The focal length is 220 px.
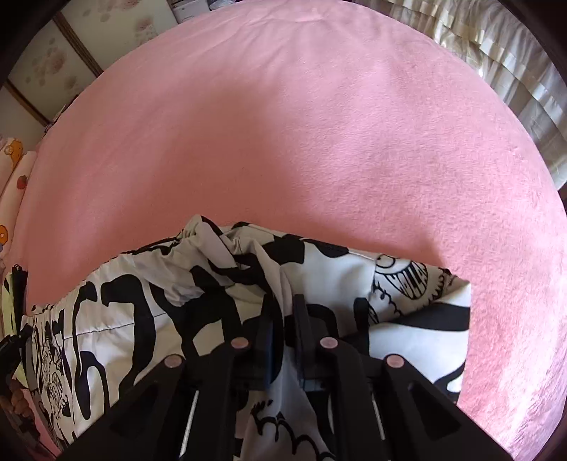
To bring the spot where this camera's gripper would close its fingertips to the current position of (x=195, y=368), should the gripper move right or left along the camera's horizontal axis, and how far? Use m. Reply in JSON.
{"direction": "left", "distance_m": 0.035}

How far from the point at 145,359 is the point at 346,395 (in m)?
0.148

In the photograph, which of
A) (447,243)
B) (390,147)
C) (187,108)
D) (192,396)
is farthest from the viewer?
(187,108)

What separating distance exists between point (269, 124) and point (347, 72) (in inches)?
4.83

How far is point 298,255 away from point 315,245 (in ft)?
0.036

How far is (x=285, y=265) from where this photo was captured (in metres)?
0.123

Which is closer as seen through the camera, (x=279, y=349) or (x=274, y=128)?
(x=279, y=349)

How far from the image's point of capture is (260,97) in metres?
0.187

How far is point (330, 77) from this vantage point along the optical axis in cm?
18.1

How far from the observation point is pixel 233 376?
0.063 metres

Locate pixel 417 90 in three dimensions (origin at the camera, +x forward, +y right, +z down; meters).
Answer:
(0.160, 0.148, -0.168)

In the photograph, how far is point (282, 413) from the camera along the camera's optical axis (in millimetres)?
86

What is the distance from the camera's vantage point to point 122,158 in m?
0.207

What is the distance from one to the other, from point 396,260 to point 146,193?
21.7cm

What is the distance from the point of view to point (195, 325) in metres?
0.124

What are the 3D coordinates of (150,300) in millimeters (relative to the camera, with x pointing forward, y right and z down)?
(125, -92, 39)

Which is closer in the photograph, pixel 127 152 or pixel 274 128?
pixel 274 128

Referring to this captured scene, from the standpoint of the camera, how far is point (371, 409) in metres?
0.045

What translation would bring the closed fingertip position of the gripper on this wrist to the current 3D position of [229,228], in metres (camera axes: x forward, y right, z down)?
(0.011, -0.037, -0.046)

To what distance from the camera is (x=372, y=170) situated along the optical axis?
0.472 ft

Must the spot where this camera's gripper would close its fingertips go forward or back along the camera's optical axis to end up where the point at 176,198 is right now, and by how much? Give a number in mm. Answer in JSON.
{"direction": "forward", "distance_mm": 37}

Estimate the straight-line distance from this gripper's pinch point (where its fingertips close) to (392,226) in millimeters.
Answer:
85

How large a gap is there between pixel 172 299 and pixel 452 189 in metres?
0.219

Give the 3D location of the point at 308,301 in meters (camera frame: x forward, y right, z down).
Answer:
(0.117, 0.014, 0.032)

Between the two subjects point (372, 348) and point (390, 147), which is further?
point (390, 147)

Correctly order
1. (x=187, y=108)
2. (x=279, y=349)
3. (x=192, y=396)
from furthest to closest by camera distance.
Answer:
(x=187, y=108) → (x=279, y=349) → (x=192, y=396)

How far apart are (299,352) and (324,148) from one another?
0.143 meters
